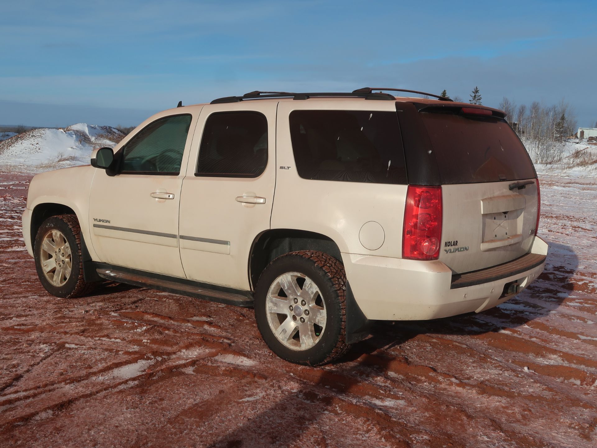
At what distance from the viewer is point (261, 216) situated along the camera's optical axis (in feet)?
14.0

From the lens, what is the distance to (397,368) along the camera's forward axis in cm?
418

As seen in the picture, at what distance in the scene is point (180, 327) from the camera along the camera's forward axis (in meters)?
4.95

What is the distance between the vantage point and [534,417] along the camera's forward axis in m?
3.42

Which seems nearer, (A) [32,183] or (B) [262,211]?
(B) [262,211]

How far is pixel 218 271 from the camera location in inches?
181

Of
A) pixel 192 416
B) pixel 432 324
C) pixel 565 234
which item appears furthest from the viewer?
pixel 565 234

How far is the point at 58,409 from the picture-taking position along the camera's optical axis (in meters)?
3.36

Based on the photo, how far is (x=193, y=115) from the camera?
4.95 metres

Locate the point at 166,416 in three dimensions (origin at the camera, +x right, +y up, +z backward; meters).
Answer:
(-0.79, -1.15, -3.31)

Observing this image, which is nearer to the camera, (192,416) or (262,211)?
(192,416)

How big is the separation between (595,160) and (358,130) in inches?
1538

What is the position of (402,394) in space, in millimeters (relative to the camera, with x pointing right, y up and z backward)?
(696, -1137, -3717)

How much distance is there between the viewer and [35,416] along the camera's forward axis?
3.28 metres

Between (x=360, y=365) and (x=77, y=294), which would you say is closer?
(x=360, y=365)

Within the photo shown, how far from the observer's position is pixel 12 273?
696 cm

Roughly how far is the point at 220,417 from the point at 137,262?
2286 millimetres

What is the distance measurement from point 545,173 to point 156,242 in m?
32.9

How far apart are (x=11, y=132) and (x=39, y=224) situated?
76.8m

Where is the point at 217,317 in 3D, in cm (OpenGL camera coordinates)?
(-78, -90, -532)

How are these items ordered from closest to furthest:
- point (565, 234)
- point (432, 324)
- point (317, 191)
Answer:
point (317, 191), point (432, 324), point (565, 234)

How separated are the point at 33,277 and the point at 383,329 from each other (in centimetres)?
434

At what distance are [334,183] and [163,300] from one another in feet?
9.10
